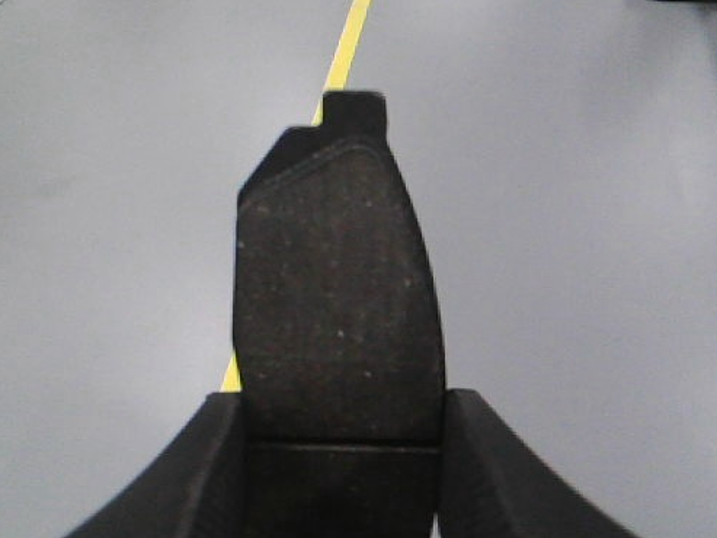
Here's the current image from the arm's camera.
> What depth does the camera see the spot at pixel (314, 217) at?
4.4 in
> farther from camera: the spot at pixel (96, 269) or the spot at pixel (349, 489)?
The spot at pixel (96, 269)
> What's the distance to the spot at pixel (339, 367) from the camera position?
4.5 in
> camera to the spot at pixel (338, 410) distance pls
4.5 in
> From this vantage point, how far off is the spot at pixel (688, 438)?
44.2 in
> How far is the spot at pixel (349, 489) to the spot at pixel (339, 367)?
0.8 in
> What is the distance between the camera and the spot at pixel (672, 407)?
46.3 in
